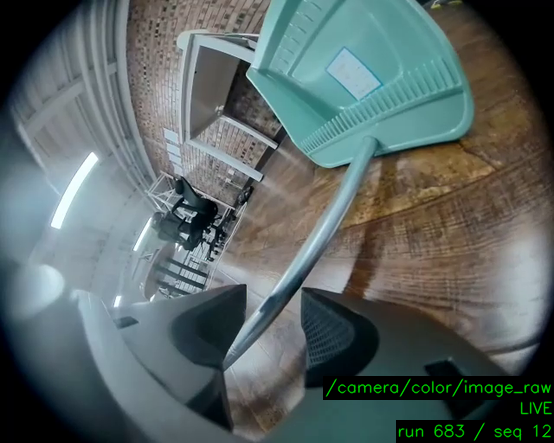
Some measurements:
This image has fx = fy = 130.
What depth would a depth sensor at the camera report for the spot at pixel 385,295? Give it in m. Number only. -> 0.07
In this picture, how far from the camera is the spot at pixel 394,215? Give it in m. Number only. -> 0.08
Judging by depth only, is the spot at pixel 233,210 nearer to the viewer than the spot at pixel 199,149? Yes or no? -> no
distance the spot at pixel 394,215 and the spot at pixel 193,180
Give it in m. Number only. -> 2.93
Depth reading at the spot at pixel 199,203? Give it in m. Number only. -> 1.54
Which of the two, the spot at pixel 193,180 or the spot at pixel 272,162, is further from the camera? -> spot at pixel 193,180
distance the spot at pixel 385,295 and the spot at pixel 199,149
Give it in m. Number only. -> 2.18
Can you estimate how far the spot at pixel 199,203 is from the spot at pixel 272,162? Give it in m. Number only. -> 1.11
